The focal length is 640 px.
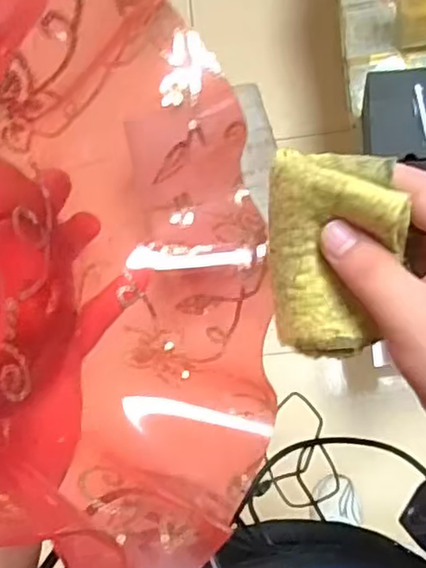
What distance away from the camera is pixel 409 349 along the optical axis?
0.270 m

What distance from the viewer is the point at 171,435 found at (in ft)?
1.016

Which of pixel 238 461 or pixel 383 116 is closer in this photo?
pixel 238 461

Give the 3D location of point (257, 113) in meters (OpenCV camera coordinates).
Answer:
(0.084, -0.318, 1.252)

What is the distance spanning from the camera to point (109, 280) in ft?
1.091

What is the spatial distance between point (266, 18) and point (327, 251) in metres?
1.566

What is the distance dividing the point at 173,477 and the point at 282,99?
1470mm

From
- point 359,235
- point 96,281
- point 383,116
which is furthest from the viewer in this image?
point 383,116

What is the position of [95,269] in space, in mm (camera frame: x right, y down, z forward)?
(-60, -6, 329)

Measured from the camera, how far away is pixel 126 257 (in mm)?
334

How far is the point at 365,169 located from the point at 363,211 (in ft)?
0.058

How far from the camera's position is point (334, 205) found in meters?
0.275

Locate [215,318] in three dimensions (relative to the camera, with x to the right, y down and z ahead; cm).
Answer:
(0.1, 2.0, 35.3)

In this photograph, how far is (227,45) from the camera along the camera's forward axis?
1.721 meters

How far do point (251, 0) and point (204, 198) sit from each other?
153.9cm

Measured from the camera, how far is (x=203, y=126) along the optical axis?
12.34 inches

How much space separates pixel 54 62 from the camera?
0.255 meters

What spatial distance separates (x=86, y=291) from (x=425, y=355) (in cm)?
16.8

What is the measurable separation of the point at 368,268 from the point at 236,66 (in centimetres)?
153.1

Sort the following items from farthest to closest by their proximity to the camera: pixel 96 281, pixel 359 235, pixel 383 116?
pixel 383 116, pixel 96 281, pixel 359 235

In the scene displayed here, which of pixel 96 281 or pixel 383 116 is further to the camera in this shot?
pixel 383 116

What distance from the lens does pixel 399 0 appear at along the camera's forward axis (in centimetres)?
105.7
